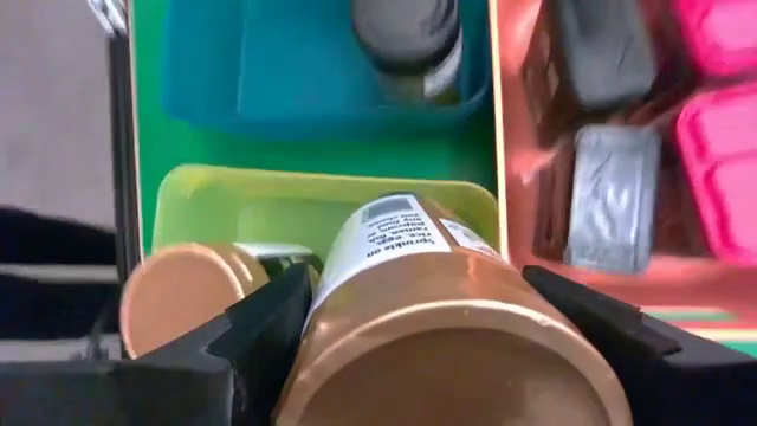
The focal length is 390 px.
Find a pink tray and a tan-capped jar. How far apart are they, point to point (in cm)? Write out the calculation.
Pink tray: pixel (716, 126), depth ≈ 14.3 cm
Tan-capped jar: pixel (440, 347), depth ≈ 5.9 cm
Difference across the image ≈ 12.9 cm
Depth difference = 14.3 − 5.9 = 8.4 cm
Straight-line distance = √(difference across the image² + depth difference²) = √(12.9² + 8.4²) = 15.4 cm
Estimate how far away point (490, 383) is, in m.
0.060
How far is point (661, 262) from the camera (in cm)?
20.8
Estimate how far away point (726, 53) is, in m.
0.145
